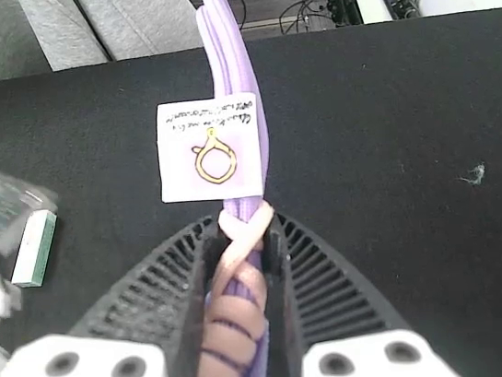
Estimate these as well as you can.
length estimate for the small green-and-white block:
6cm
nearer the camera, the small green-and-white block or the pouch:
the pouch
